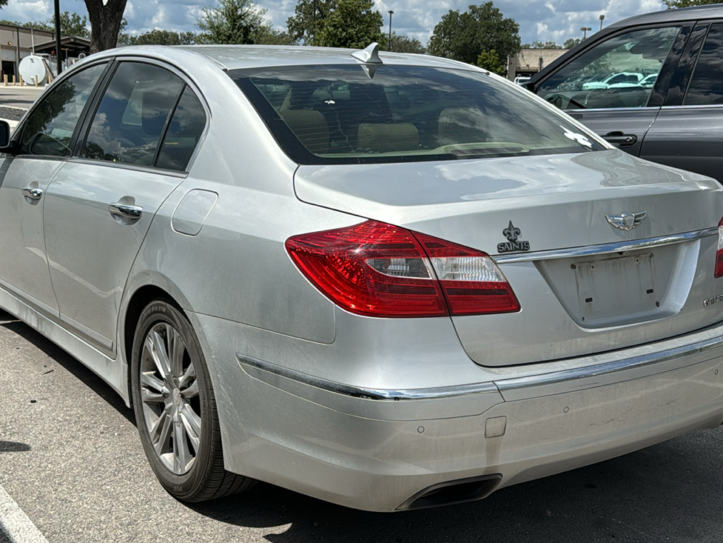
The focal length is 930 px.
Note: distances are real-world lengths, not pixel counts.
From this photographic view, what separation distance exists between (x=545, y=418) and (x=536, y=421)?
34 millimetres

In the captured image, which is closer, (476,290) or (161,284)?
(476,290)

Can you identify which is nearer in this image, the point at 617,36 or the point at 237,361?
the point at 237,361

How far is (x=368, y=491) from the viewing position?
2.64 meters

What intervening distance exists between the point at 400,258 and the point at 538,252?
0.42 metres

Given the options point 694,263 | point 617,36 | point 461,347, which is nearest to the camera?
point 461,347

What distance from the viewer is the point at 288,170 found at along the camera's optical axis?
2.99 m

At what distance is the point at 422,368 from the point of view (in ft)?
8.43

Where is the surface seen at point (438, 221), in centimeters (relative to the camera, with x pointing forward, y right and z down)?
(264, 22, -14)

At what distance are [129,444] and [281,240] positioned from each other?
5.38 ft

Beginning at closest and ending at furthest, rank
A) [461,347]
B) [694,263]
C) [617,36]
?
[461,347]
[694,263]
[617,36]

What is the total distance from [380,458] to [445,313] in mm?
441

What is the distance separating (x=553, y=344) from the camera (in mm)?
2751

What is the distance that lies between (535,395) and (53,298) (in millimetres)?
2589

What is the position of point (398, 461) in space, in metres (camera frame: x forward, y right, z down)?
(2.57, 0.10, 0.53)

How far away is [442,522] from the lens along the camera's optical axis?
3363mm

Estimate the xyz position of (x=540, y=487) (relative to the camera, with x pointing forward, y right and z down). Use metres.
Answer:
(3.66, 0.71, 0.85)

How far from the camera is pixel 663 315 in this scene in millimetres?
2994

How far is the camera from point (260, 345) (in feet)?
9.27

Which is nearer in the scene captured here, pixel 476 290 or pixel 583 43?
pixel 476 290

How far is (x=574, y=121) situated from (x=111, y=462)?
7.95 ft

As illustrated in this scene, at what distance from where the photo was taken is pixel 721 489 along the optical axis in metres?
3.65

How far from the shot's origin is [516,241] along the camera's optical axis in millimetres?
2690
